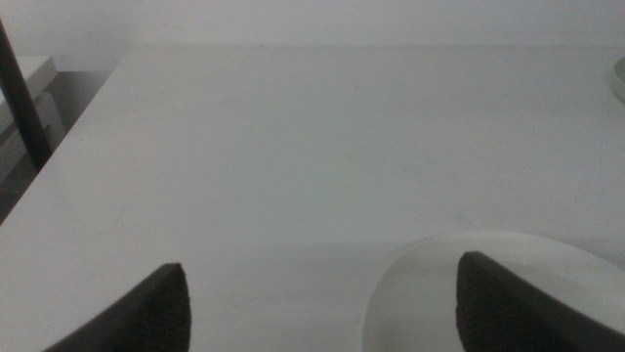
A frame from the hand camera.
### Should the TCP slide left or right to align with the white bowl at <430, 269>?
Options: right | left
right

### For alignment with the dark slanted pole at <21, 98>, what lateral step should the arm take?
Options: 10in left | 10in right
10in left

### In the direction the gripper is pointing, how far off is the white bowl at <430, 269>?
Options: 3in | 6in
6in

### Quick check: fingertips to the dark slanted pole at <21, 98>, along the approach axis, how far?
Options: 11in | 17in | 26in
11in

